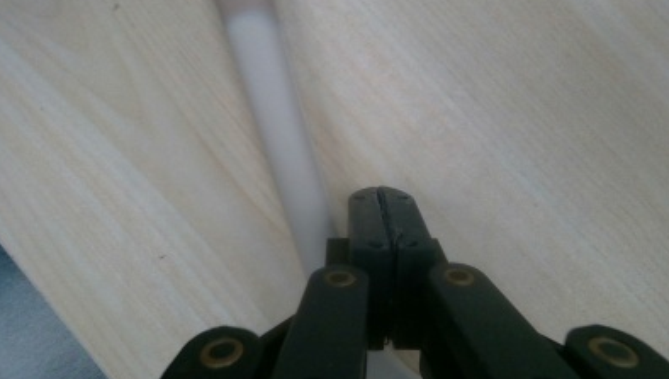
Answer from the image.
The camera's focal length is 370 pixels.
what depth is the white shaft at x=270, y=90 at -> 121 mm.
What's the straight distance from the white shaft at x=270, y=90 over to pixel x=603, y=318? -> 130 mm.
How far back from the lens is pixel x=510, y=118? -> 118 mm.
Can you estimate how far pixel x=387, y=189 is from pixel x=564, y=136? -> 60 mm.
